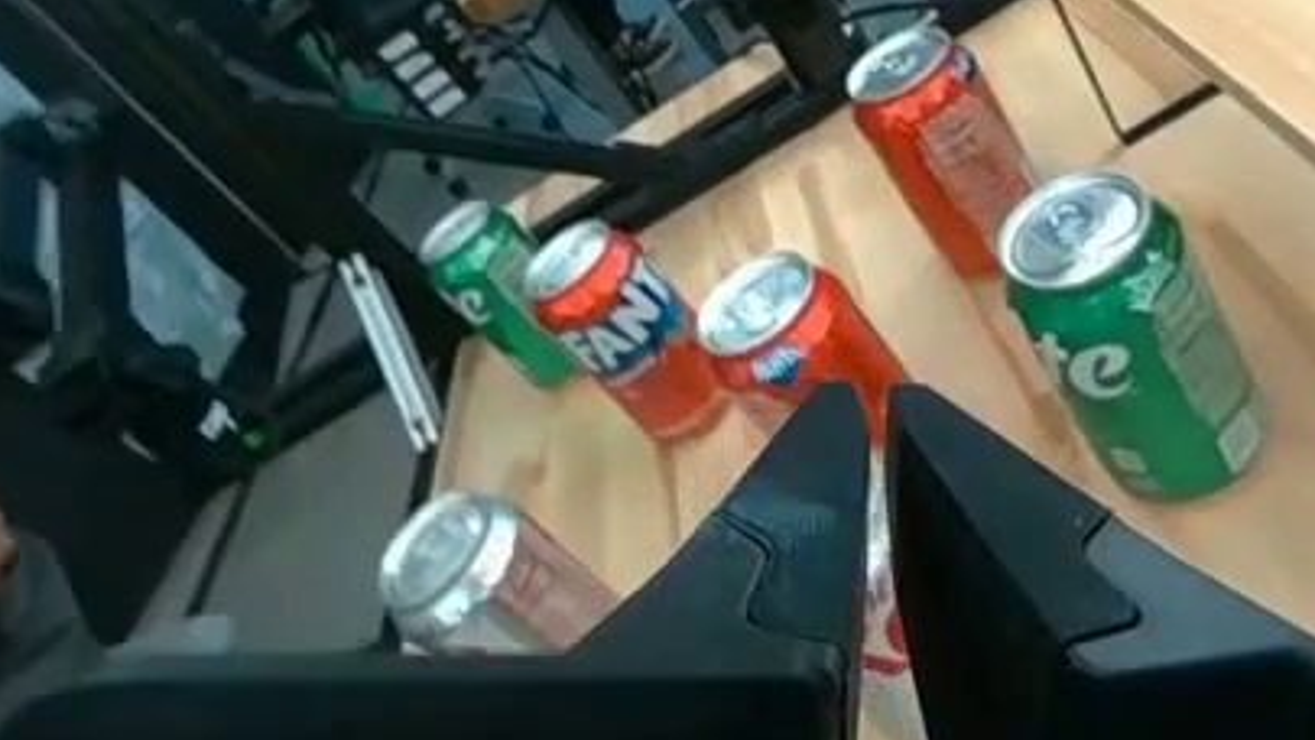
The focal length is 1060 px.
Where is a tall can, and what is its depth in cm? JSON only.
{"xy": [608, 303], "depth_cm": 46.0}
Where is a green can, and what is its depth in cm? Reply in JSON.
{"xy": [1112, 300], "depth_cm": 29.5}
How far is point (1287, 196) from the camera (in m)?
0.415
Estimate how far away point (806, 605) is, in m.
0.063
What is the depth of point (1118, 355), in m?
0.308
